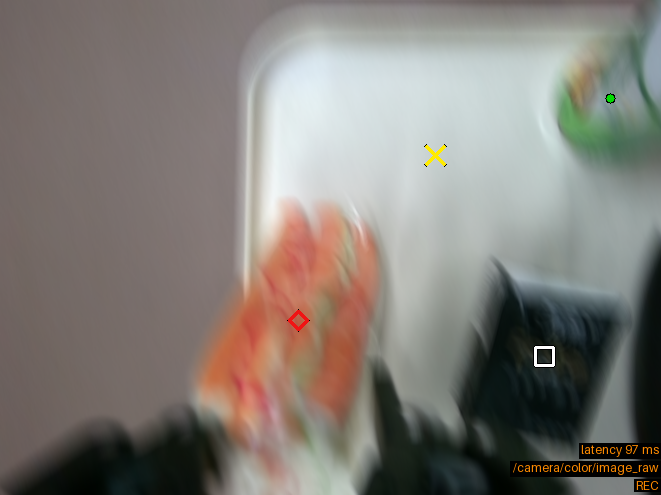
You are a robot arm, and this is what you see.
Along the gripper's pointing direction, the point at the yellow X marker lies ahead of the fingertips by 50 millimetres.
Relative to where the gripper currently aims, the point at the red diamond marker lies 2 millimetres to the left and 31 millimetres up.
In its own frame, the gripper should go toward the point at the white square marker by 99 millimetres to the right and 5 millimetres up.
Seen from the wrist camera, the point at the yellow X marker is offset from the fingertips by 58 millimetres to the right.
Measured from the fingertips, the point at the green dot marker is 154 millimetres away.
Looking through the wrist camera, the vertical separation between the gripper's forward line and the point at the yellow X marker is 92 millimetres up.
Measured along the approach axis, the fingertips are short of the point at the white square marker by 15 millimetres.
